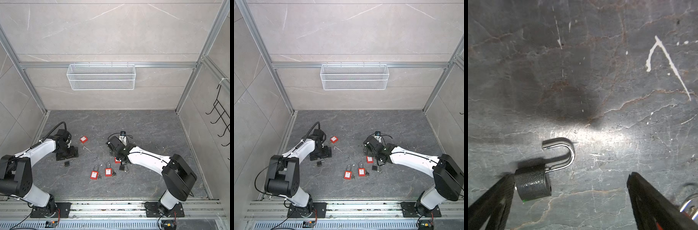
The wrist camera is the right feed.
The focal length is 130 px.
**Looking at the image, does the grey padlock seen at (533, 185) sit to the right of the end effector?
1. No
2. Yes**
1

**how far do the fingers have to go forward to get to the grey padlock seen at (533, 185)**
17 mm

